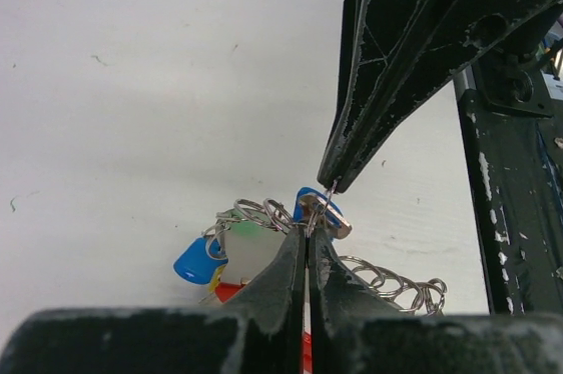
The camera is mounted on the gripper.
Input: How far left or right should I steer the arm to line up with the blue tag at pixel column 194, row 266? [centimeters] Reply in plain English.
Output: 6.0 centimeters left, more or less.
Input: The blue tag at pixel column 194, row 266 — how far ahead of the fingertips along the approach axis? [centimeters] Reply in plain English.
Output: Looks like 1.8 centimeters.
